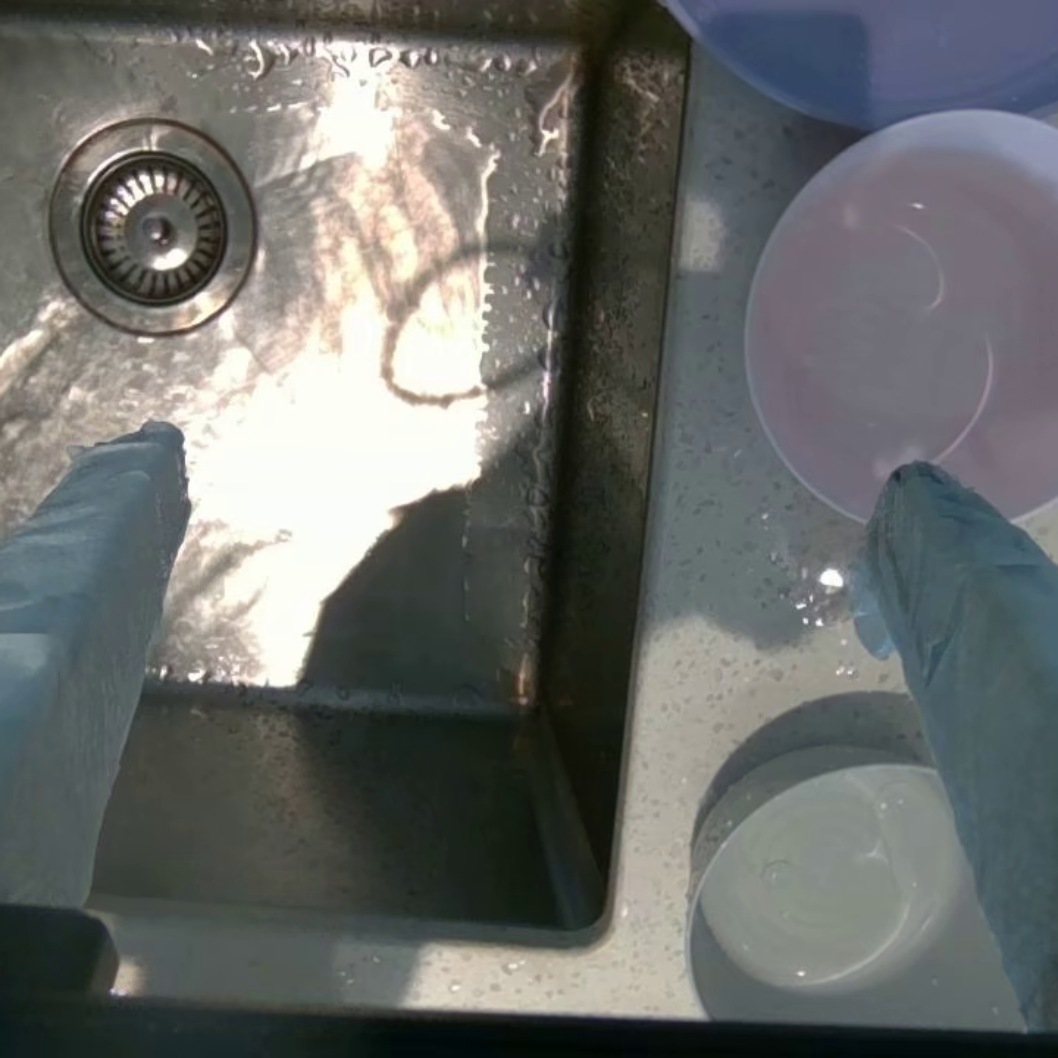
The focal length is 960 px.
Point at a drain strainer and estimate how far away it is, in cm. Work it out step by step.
Pixel: (152, 207)
Endpoints: (145, 120), (159, 333)
Apparent size = √((159 - 145)² + (333 - 120)²) = 213 px
True size ≈ 11.7 cm
Distance = focal length · true size / apparent size = 960 · 11.7 / 213 = 52.7 cm
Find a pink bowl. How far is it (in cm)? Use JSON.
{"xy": [955, 328], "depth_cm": 31.1}
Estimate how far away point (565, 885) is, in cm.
38.9
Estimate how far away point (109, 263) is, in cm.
54.3
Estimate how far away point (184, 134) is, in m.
0.530
